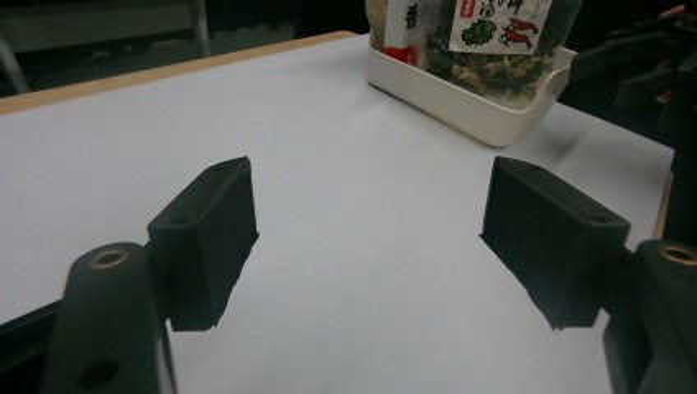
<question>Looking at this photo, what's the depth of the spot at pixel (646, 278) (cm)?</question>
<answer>6 cm</answer>
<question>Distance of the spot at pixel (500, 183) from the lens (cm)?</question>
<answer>10 cm</answer>
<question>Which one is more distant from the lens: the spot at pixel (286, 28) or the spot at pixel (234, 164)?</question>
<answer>The spot at pixel (286, 28)</answer>
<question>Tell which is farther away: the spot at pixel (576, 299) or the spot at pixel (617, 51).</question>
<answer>The spot at pixel (617, 51)</answer>
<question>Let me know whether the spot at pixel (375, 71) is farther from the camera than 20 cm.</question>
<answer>Yes</answer>
